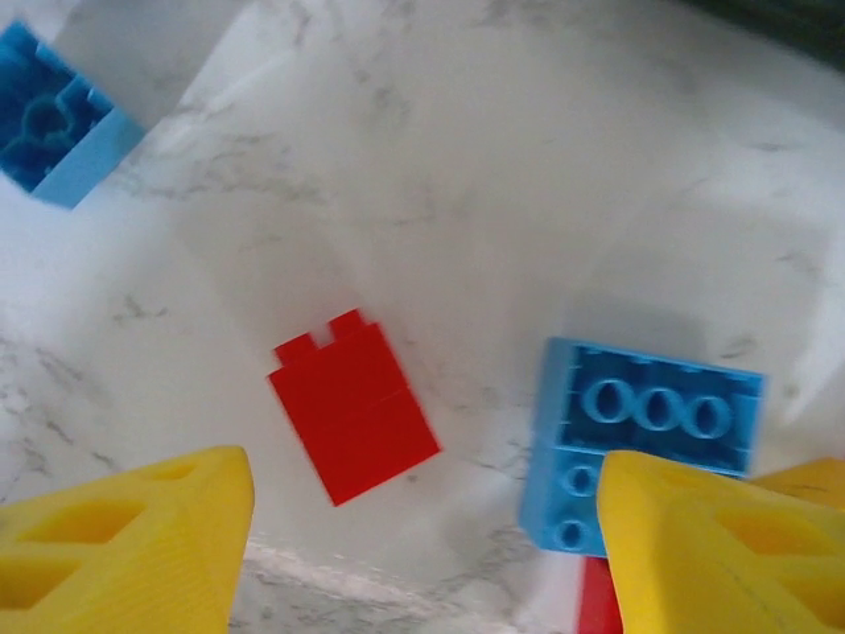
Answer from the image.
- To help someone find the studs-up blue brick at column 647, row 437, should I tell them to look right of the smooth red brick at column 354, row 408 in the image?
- yes
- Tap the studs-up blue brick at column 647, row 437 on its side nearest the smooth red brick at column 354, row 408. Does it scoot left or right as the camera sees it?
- right
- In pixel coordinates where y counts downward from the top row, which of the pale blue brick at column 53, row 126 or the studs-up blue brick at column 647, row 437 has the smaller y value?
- the pale blue brick
